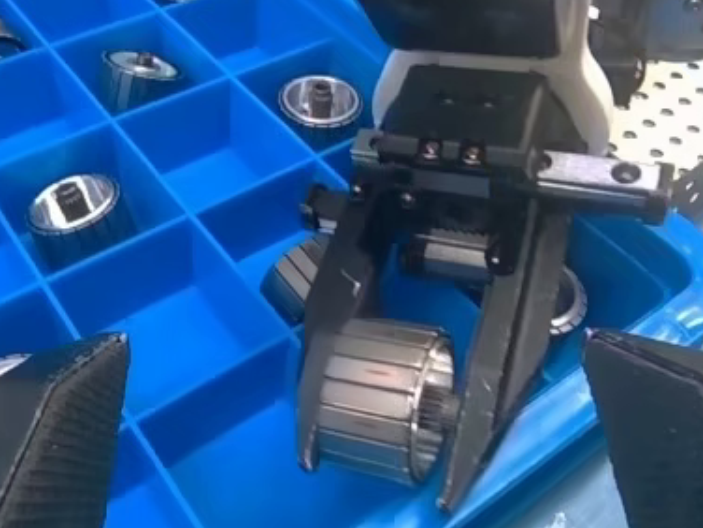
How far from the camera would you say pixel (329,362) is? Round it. 17cm
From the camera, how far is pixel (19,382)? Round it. 8cm
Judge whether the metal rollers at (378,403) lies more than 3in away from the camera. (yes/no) yes
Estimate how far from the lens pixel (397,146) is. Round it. 18cm
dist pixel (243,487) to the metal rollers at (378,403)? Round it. 7cm
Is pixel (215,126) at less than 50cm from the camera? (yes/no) yes
